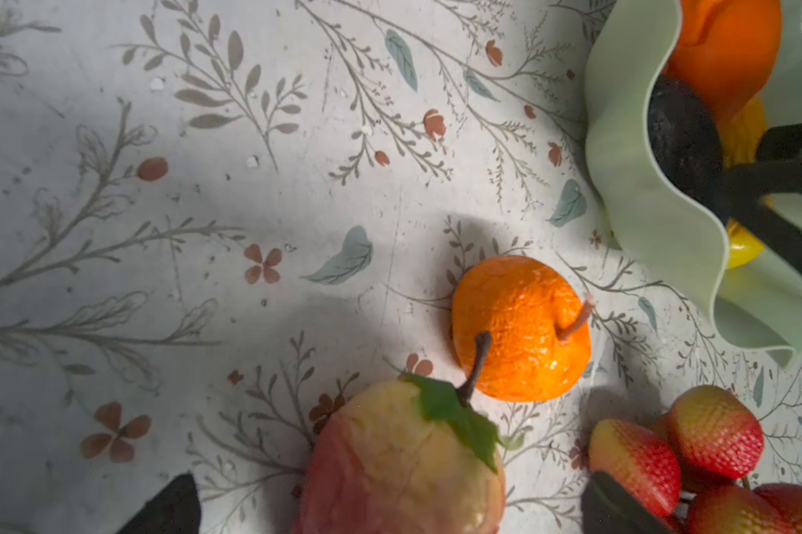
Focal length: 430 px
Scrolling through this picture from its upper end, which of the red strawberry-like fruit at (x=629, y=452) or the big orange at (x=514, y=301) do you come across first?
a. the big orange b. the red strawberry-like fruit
a.
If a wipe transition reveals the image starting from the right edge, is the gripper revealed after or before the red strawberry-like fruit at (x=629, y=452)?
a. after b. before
a.
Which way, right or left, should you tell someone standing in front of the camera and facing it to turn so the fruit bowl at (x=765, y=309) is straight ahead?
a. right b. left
b.
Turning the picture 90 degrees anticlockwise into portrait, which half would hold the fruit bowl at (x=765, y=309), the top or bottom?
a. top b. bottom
a.
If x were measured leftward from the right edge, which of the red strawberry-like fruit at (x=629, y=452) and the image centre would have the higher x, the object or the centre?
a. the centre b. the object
a.
